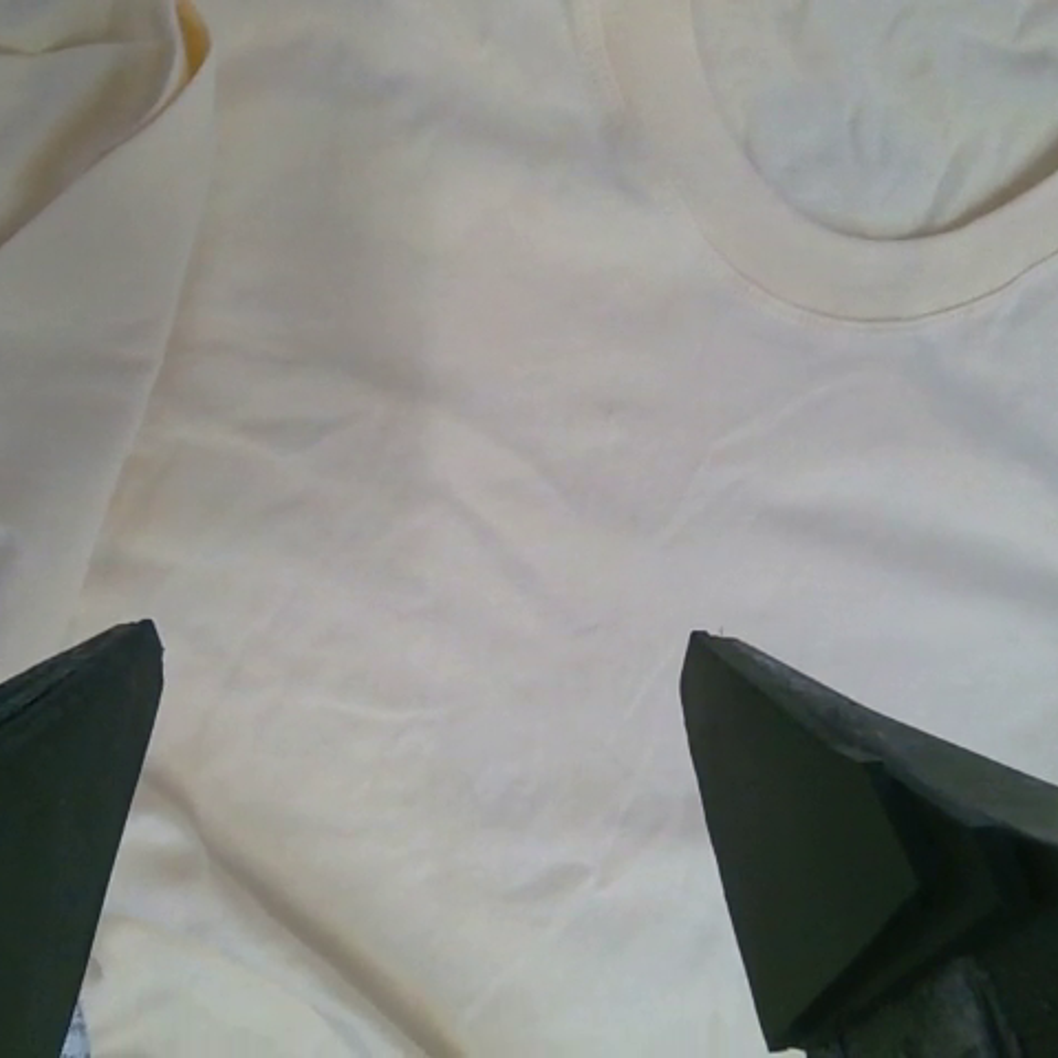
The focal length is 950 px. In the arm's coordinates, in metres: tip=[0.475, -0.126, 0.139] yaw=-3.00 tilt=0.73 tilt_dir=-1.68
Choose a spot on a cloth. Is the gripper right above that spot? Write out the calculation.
Cloth: at (571, 408)
Where the gripper would land: (327, 534)
Gap right in the picture: about 0.071 m
Gap up in the picture: about 0.034 m
Picture right, in the arm's axes = (cos(yaw), sin(yaw)) = (cos(-3.00), sin(-3.00)) = (-0.990, -0.141)
Picture up, in the arm's axes = (-sin(yaw), cos(yaw)) = (0.141, -0.990)
Move = gap right * picture right + gap up * picture up = 0.071 * (-0.990, -0.141) + 0.034 * (0.141, -0.990) = (-0.065, -0.044) m
New position = tip + move = (0.475, -0.126) + (-0.065, -0.044) = (0.410, -0.170) m
Length of the move = sqrt((-0.065)^2 + (-0.044)^2) = 0.078 m
Lined up (within 0.02 m)? 0.078 >= 0.02, so no
